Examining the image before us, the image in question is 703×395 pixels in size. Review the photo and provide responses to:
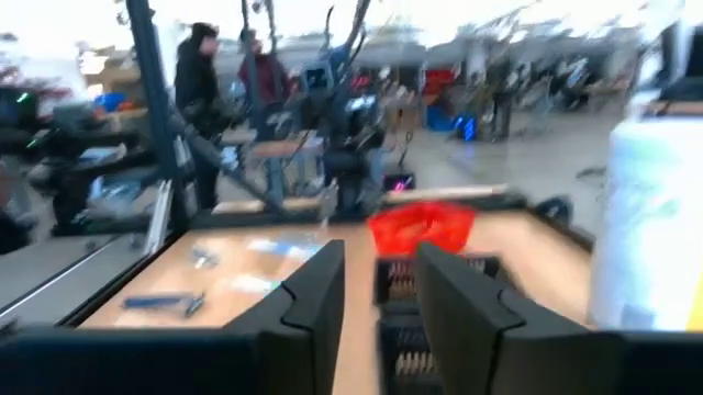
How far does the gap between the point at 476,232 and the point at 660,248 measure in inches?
13.77

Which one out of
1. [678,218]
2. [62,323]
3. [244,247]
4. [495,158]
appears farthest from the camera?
[495,158]

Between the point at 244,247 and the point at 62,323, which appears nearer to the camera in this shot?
the point at 62,323

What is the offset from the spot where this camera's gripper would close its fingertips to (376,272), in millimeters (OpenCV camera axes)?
(21, 74, 318)

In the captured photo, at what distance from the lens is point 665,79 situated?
340.8 cm

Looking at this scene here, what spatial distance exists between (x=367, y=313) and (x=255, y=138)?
1.91 meters

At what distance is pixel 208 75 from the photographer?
2.10 metres

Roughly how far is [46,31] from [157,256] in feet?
13.25

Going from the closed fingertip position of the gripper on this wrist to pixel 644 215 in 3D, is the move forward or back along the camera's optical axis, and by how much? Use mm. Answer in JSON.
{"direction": "forward", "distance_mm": 196}

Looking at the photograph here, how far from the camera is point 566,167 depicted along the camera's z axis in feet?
12.56

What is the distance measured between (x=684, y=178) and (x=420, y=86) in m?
4.75

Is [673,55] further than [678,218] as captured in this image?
Yes

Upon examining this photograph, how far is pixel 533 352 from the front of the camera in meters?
0.05

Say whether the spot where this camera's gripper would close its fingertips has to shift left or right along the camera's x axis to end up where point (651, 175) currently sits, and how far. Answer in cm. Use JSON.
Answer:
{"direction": "right", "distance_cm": 24.3}

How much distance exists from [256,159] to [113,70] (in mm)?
2732

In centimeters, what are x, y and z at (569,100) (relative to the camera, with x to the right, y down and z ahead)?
(312.2, -136.0, 502.5)

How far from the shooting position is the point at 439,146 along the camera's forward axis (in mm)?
5014

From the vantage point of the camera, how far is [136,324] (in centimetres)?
43.8

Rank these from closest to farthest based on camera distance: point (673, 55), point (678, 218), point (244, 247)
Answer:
point (678, 218)
point (244, 247)
point (673, 55)

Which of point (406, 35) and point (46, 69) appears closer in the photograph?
point (46, 69)

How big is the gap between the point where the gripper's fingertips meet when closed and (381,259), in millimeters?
351

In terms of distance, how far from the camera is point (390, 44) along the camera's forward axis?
455.9 centimetres

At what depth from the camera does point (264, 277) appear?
0.54 metres

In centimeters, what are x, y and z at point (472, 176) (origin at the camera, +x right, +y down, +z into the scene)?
(126.6, -20.4, 367.1)

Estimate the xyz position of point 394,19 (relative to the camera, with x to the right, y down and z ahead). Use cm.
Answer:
(56.3, -223.4, 447.5)

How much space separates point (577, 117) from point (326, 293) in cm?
608.3

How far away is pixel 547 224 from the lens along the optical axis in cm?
65.5
